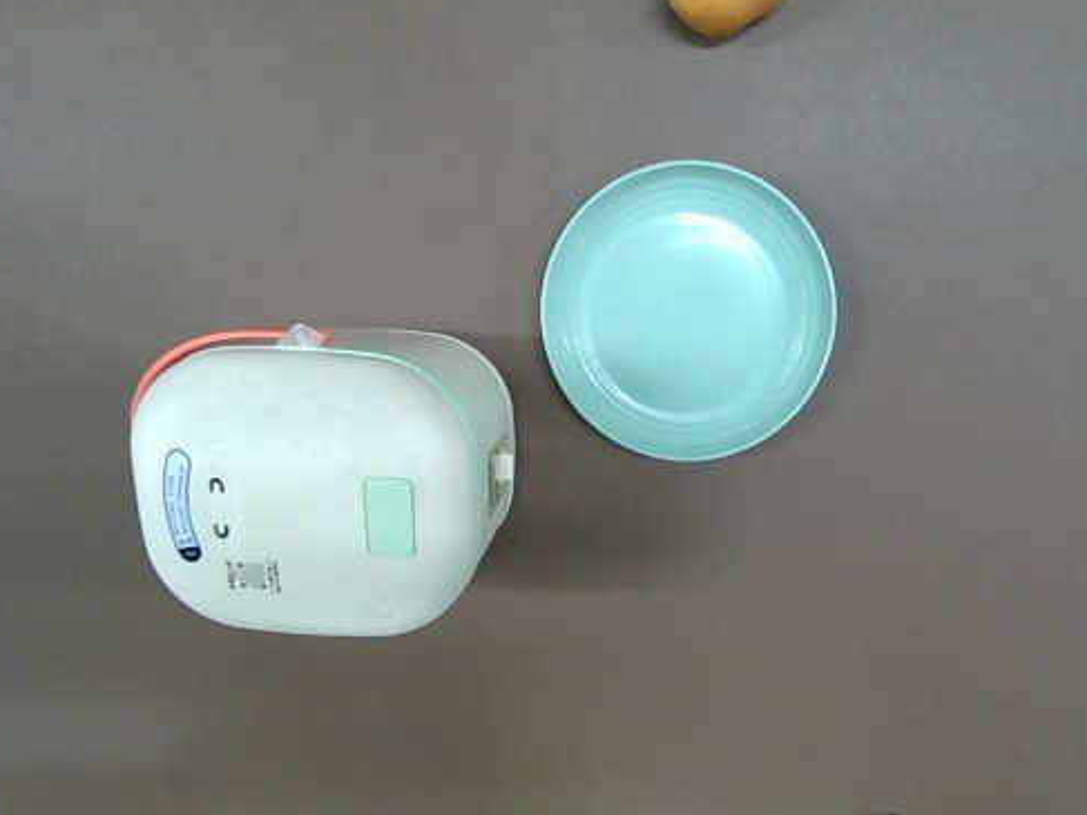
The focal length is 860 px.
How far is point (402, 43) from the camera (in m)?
0.557
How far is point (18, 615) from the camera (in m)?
0.694
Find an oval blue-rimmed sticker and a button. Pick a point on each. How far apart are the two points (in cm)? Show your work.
Oval blue-rimmed sticker: at (177, 465), depth ≈ 45.5 cm
Button: at (385, 494), depth ≈ 45.6 cm
Difference across the image ≈ 11.2 cm
Depth difference = 45.6 - 45.5 = 0.1 cm
Straight-line distance = √(difference across the image² + depth difference²) = √(11.2² + 0.1²) = 11.2 cm
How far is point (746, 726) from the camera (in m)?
0.700
